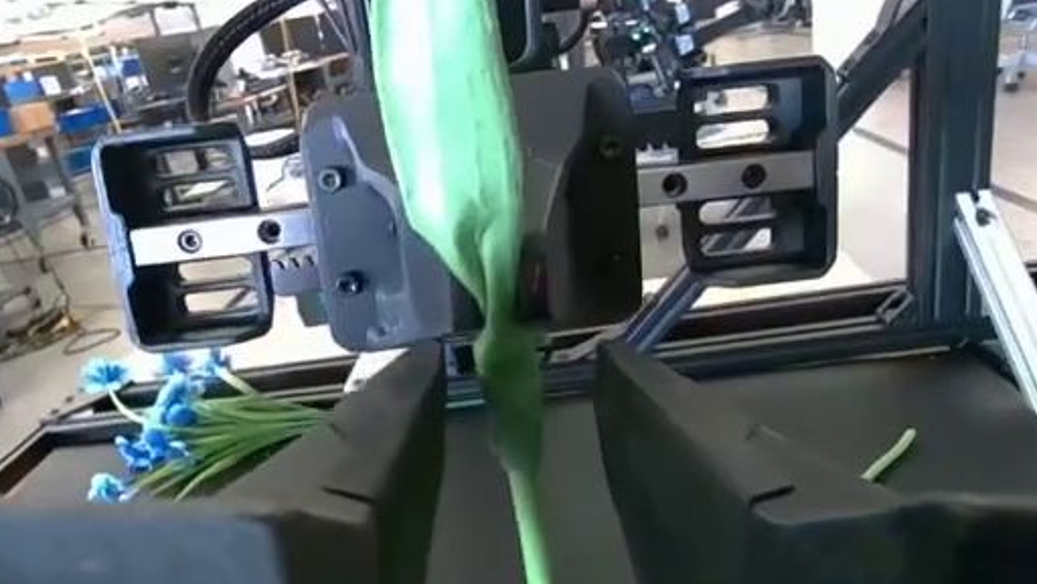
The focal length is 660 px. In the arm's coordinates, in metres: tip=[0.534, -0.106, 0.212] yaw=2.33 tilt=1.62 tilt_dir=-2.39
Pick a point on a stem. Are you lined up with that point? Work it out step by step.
Stem: at (513, 436)
Where the gripper would land if it went straight down: (529, 373)
Gap right in the picture ≈ -0.004 m
Gap up in the picture ≈ -0.007 m
Picture right, in the arm's axes = (cos(yaw), sin(yaw)) = (cos(2.33), sin(2.33)) = (-0.688, 0.725)
Picture up, in the arm's axes = (-sin(yaw), cos(yaw)) = (-0.725, -0.688)
Move = gap right × picture right + gap up × picture up = -0.004 × (-0.688, 0.725) + (-0.007) × (-0.725, -0.688) = (0.008, 0.002) m
Target = tip + move = (0.534, -0.106) + (0.008, 0.002) = (0.542, -0.104) m
Length of the move = √(0.008² + 0.002²) = 0.008 m
Lined up (within 0.02 m)? 0.008 < 0.02, so yes
